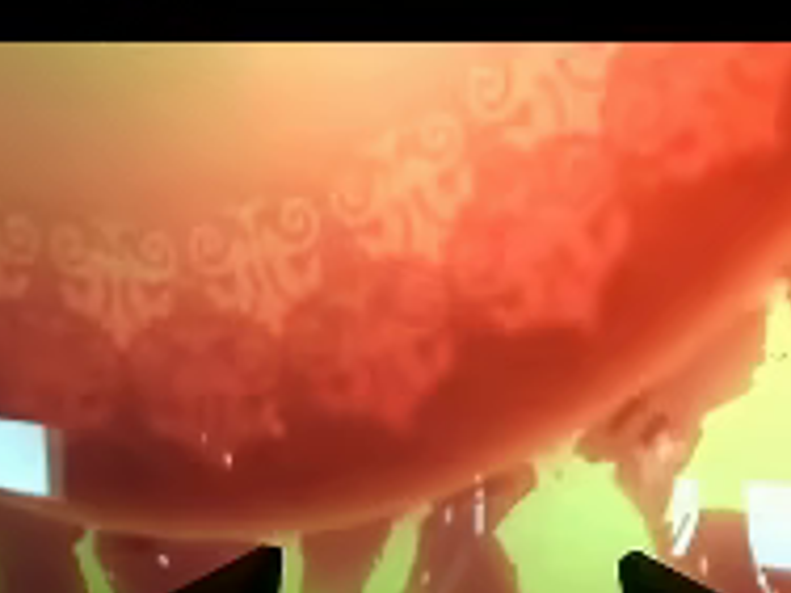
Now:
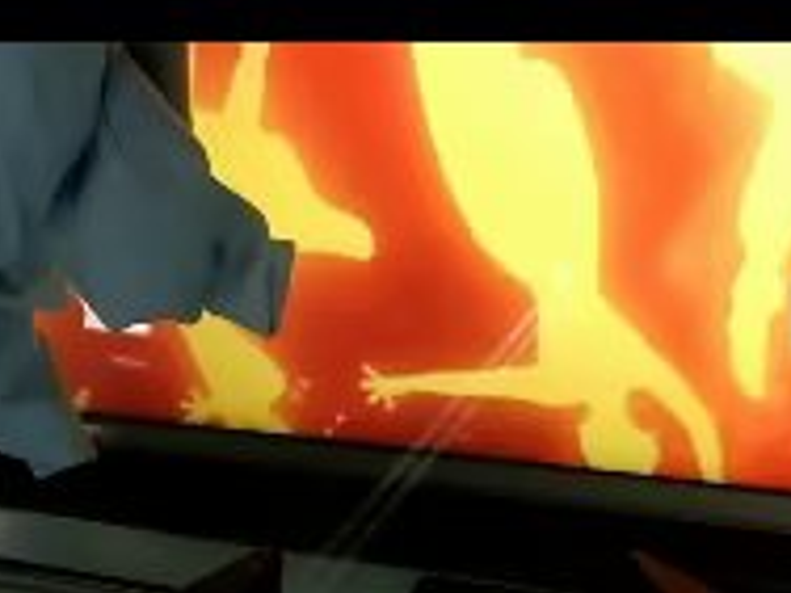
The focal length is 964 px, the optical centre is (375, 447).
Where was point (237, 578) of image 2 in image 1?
on the gripper
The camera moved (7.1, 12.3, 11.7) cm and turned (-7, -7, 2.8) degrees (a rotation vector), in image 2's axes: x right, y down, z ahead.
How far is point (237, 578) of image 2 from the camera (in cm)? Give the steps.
Same point in image 1: it moves with the camera, so can't triangulate
Depth ≈ 14.7 cm
